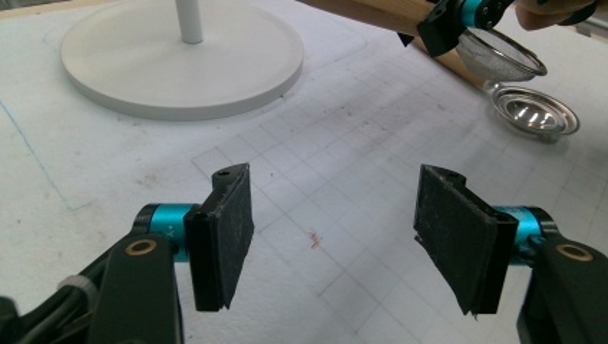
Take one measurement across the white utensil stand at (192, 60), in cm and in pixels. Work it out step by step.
Real size ≈ 19.5 cm
Edge pixels: (62, 60), (301, 60)
Size in the image = 301 - 62 = 239 px
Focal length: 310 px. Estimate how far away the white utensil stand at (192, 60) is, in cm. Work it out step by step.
Distance from the camera = focal length * real size / size in the image = 310 * 19.5 / 239 = 25.3 cm
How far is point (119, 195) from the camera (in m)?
0.181
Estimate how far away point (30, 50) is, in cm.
26.4
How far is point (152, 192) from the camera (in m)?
0.184
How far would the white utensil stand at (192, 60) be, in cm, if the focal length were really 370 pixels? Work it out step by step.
Distance from the camera = focal length * real size / size in the image = 370 * 19.5 / 239 = 30.2 cm
